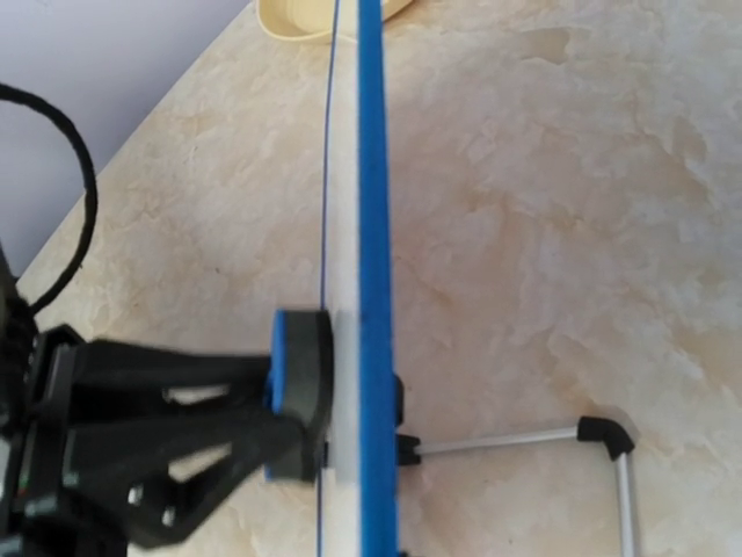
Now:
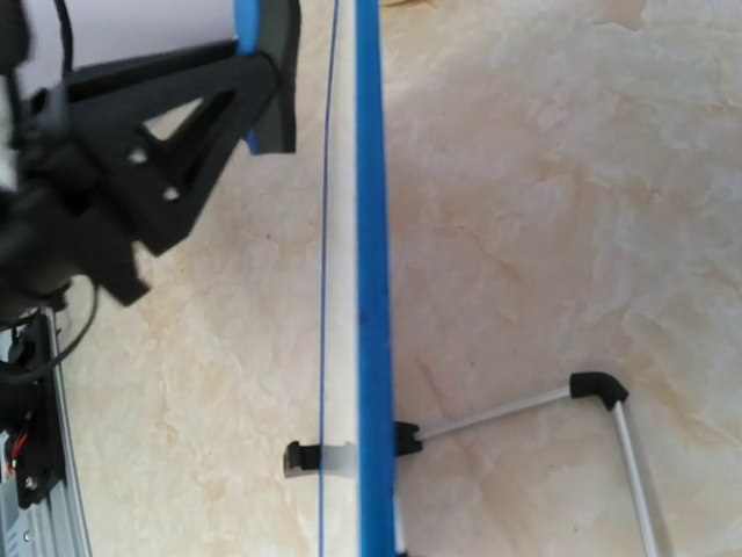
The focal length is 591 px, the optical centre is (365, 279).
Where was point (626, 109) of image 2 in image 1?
[550, 141]
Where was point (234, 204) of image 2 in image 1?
[185, 239]
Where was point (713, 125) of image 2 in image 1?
[631, 154]
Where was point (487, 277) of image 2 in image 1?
[422, 305]
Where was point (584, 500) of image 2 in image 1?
[517, 512]
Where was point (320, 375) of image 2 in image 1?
hidden
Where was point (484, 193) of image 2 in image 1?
[418, 224]
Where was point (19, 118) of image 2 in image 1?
moved
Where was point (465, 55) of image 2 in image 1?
[401, 91]
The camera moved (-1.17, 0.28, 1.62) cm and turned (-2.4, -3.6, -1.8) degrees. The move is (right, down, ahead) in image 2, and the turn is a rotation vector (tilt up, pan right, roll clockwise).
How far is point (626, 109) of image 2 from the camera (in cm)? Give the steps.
Match in image 1: (550, 141)
Lens distortion: too large to triangulate
Depth ≈ 27.9 cm
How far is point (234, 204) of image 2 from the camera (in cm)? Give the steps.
Match in image 1: (185, 239)
Lens distortion: small
Without the rotation = (185, 239) rotated by (2.4, 3.6, 1.8) degrees = (226, 210)
Shift in x = 226 - 234 = -8 px, too small to triangulate
Depth ≈ 44.2 cm
